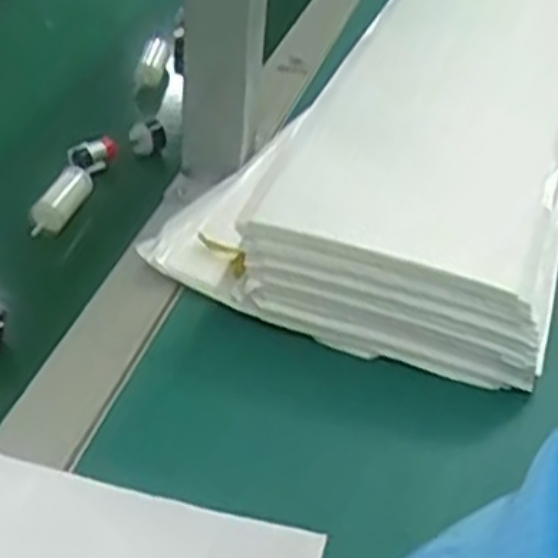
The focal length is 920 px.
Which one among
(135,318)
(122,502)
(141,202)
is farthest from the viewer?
(141,202)

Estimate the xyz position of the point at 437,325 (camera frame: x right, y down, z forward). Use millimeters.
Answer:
(77, 23, 457)

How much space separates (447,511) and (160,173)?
0.986ft

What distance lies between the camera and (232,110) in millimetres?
564

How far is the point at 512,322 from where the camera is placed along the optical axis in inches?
17.67

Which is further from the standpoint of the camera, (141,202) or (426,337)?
(141,202)

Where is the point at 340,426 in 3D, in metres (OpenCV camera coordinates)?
(0.030, 0.072, 0.447)

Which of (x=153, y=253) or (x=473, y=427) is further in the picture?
(x=153, y=253)

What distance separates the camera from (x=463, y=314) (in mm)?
451

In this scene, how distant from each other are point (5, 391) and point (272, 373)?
136mm

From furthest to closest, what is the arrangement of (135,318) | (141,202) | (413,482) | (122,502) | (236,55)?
(141,202) → (236,55) → (135,318) → (413,482) → (122,502)

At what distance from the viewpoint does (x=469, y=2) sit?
0.835 m

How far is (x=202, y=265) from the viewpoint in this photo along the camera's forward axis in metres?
0.507

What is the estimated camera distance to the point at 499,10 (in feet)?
2.656

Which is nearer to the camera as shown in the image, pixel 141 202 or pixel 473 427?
pixel 473 427

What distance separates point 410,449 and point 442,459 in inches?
0.62

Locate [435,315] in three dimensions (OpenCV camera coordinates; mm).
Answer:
(75, 18, 454)

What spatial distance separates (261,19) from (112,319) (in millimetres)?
189

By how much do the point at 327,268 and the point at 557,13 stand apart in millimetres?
377

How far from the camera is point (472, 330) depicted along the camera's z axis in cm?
45.4

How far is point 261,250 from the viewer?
1.544 ft

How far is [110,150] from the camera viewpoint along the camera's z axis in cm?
60.5

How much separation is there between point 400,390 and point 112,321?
153mm
